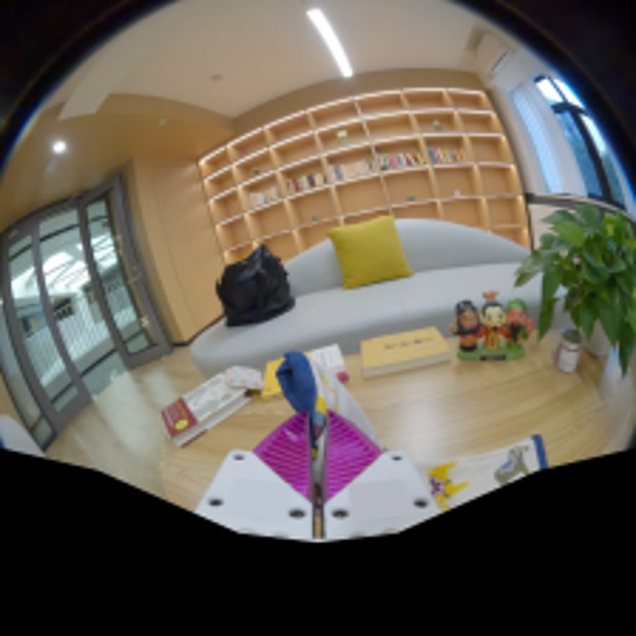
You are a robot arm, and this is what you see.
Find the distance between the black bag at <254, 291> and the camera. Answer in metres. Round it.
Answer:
Somewhere near 1.14m.
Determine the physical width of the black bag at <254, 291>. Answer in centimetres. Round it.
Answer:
That'd be about 34cm.
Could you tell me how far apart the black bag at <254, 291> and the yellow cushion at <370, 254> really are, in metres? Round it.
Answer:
~0.67m
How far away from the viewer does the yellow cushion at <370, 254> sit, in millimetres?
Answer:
The depth is 1339mm.
